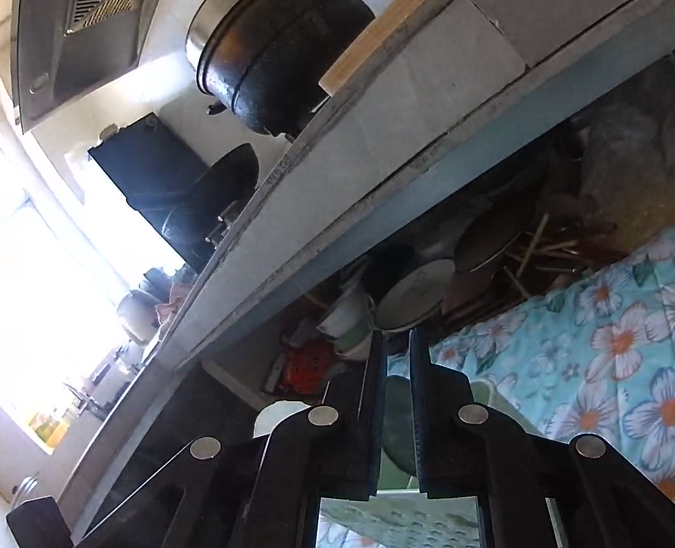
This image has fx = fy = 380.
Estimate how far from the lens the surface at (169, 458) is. 1.158 m
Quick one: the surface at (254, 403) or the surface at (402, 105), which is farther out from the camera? The surface at (254, 403)
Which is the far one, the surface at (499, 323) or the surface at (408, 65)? The surface at (499, 323)
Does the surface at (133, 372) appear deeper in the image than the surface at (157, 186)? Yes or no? Yes
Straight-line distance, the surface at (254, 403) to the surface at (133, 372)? 0.744 m
